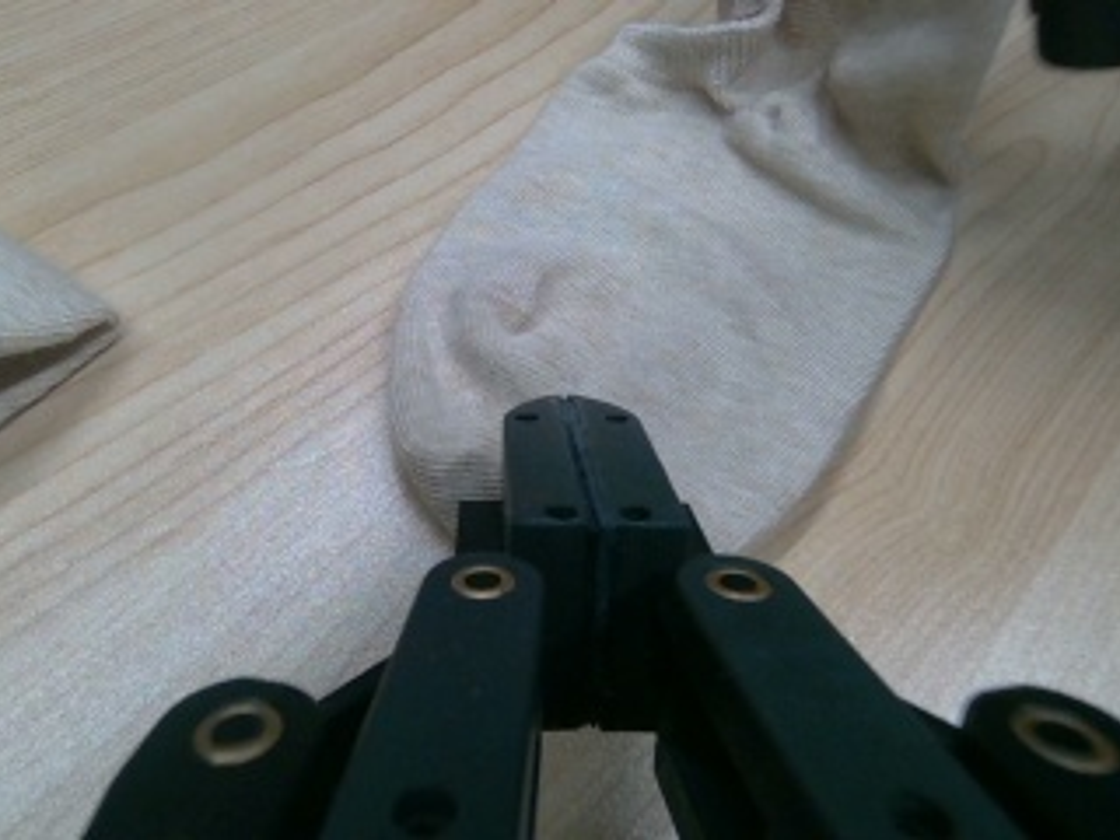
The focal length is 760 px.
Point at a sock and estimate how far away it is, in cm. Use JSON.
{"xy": [684, 271], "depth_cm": 12.6}
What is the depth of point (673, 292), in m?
0.122
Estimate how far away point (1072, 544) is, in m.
0.117
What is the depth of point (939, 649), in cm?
10.6
